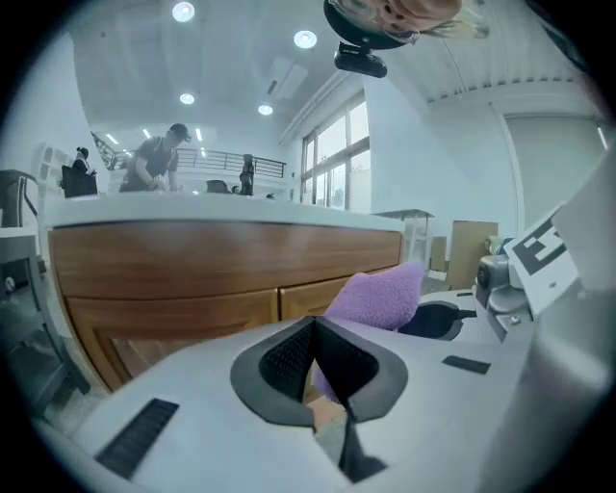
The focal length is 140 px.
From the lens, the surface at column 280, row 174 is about 5.54 meters away.
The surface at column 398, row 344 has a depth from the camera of 0.06 meters.
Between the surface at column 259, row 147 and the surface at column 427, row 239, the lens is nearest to the surface at column 427, row 239.
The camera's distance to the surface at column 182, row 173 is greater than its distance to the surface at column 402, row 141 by 1.85 meters.
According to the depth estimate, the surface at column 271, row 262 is 0.15 meters from the camera.
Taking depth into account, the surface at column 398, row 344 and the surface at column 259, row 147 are 6.57 meters apart.
